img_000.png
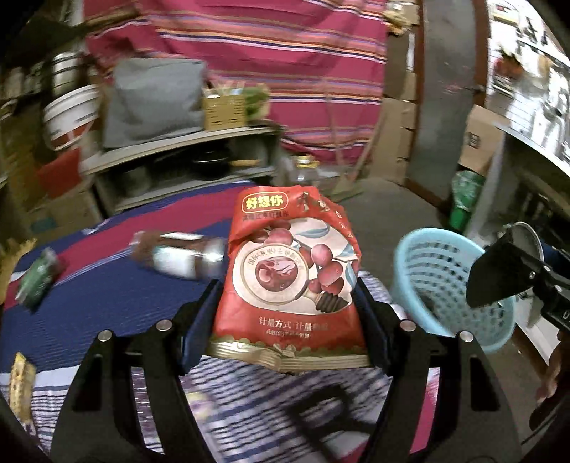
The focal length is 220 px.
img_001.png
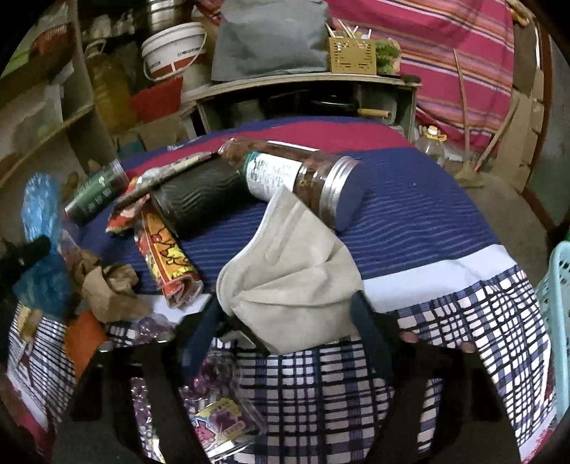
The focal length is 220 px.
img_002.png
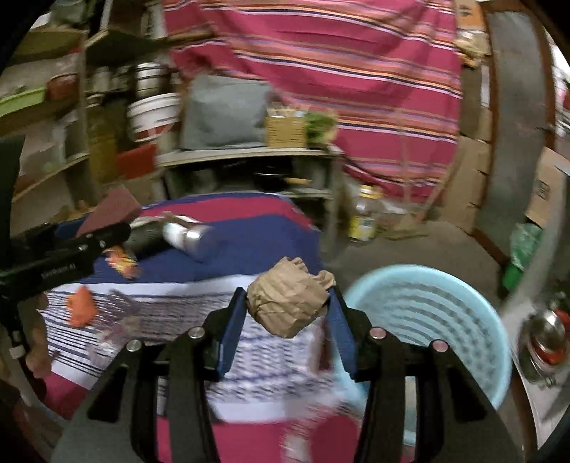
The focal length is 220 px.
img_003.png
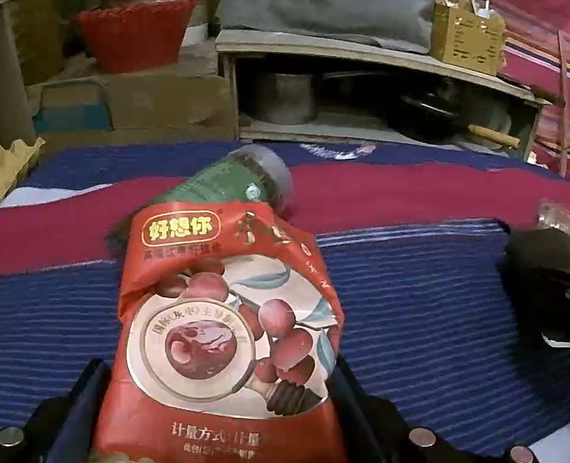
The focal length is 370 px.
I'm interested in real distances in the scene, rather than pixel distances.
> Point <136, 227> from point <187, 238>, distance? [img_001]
6 centimetres
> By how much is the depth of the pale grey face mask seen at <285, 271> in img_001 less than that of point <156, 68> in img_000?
43 centimetres
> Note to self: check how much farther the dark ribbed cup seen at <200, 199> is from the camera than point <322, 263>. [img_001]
5 centimetres
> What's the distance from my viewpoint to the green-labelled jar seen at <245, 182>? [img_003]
24 centimetres
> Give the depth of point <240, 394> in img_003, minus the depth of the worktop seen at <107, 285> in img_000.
-15 centimetres
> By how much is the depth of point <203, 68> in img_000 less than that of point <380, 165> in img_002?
62 centimetres
